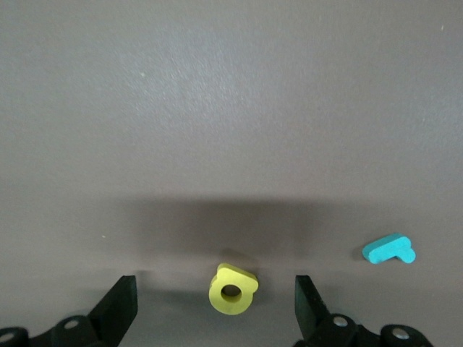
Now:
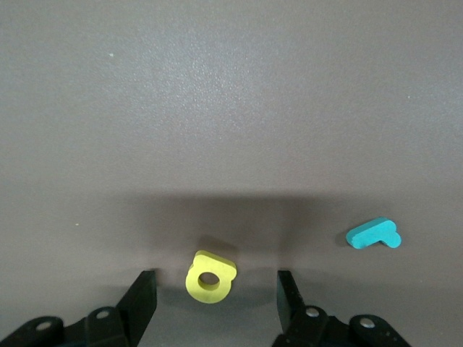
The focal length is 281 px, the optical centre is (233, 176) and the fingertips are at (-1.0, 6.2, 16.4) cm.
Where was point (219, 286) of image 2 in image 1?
[241, 298]
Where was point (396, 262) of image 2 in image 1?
[411, 275]
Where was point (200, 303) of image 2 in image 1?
[223, 314]
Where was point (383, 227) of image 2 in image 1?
[399, 243]
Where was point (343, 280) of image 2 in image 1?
[360, 292]
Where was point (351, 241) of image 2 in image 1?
[367, 256]
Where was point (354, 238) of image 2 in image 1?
[370, 253]
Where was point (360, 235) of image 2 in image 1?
[376, 250]
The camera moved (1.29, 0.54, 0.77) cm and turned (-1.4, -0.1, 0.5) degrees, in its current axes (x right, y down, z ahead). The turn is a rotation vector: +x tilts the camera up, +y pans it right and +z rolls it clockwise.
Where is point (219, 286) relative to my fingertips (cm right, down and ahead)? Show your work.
Same point in image 1: (241, 298)
Lens distortion: small
With the camera's turn undone = (241, 298) rotated by (1.4, 0.1, -0.5) degrees = (242, 290)
Disparity in x = 242 - 219 = 23 px
Pixels from centre = 242 - 233 = 9 px
Depth = (focal length · move right - pixels from centre · move ahead) / disparity = (281 · 1.29 - 9 · 0.77) / 23 = (362.49 - 6.93) / 23 = 355.56 / 23 = 15.5 cm
Right of the camera = (x - centre x) · depth / focal length = (219 - 233) · 15.5 / 281 = -0.8 cm
Down from the camera = (y - centre y) · depth / focal length = (286 - 176) · 15.5 / 281 = 6.1 cm
From the fingertips = (right, down, depth) - fingertips = (-0.8, 6.1, 15.5) - (-1.0, 6.2, 16.4) = (0.2, -0.1, -0.9) cm
Between the fingers? yes
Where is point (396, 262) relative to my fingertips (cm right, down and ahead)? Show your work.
Same point in image 1: (411, 275)
Lens distortion: small
With the camera's turn undone = (411, 275) rotated by (1.4, 0.1, -0.5) degrees = (411, 266)
Disparity in x = 411 - 396 = 15 px
Pixels from centre = 411 - 233 = 178 px
Depth = (focal length · move right - pixels from centre · move ahead) / disparity = (281 · 1.29 - 178 · 0.77) / 15 = (362.49 - 137.06) / 15 = 225.43 / 15 = 15.0 cm
Right of the camera = (x - centre x) · depth / focal length = (396 - 233) · 15.0 / 281 = 8.7 cm
Down from the camera = (y - centre y) · depth / focal length = (262 - 176) · 15.0 / 281 = 4.6 cm
From the fingertips = (right, down, depth) - fingertips = (8.7, 4.6, 15.0) - (-1.0, 6.2, 16.4) = (9.7, -1.6, -1.4) cm
Between the fingers? no
